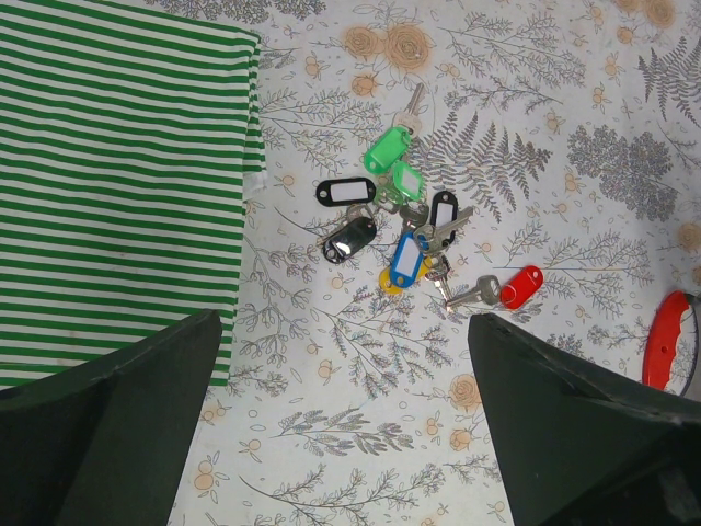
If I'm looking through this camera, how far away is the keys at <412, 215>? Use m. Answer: 0.353m
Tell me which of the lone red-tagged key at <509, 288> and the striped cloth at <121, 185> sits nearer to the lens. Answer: the striped cloth
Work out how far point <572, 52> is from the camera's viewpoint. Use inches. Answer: 16.1in
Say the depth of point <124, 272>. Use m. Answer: 0.296m
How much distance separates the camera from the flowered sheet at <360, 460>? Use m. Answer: 0.327m
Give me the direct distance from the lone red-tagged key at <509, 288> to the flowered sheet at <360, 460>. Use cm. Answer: 18.6cm
